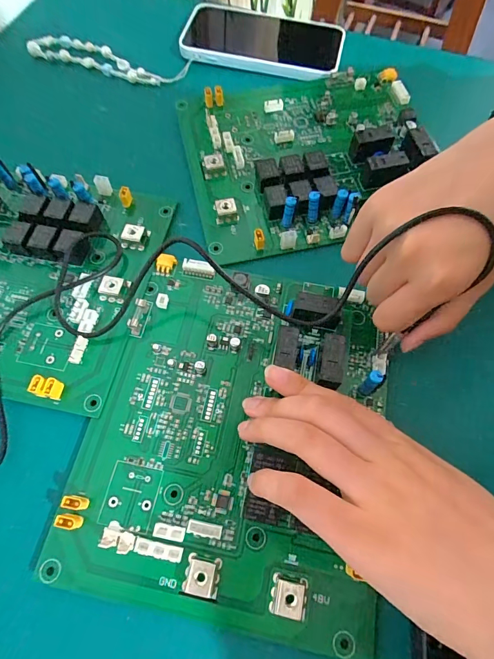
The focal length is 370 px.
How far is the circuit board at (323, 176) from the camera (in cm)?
29.6
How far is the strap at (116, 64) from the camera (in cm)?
35.8
